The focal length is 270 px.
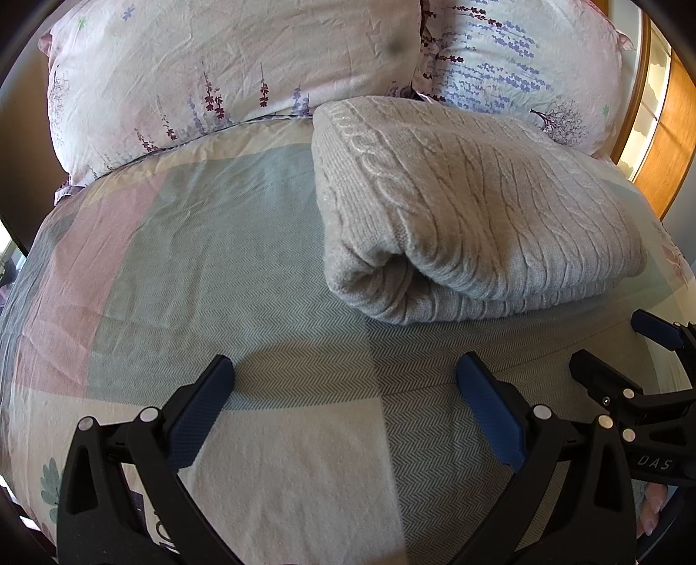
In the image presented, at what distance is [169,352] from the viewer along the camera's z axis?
116mm

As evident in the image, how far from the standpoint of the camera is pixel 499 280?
0.333ft

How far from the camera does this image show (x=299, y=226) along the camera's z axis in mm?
161

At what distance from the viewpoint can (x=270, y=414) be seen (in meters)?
0.103

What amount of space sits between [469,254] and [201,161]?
239 millimetres

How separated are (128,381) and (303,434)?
0.340ft

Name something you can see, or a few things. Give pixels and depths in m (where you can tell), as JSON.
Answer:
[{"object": "patchwork herringbone bedspread", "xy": [218, 270], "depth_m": 0.146}, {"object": "beige cable-knit sweater", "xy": [470, 209]}]

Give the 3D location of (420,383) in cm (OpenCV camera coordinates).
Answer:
(3.3, 4.6, 11.3)

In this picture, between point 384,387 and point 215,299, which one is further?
point 215,299

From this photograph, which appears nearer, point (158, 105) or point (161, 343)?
point (161, 343)

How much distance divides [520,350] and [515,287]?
0.140 feet

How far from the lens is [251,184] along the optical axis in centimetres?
18.4

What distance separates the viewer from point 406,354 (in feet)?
0.396

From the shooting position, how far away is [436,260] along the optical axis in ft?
0.299

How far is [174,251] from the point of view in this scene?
0.506 ft

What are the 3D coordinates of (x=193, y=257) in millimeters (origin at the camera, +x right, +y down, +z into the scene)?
(-98, -16, 151)

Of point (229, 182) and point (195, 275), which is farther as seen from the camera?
point (229, 182)

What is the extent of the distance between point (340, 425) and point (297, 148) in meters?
0.206
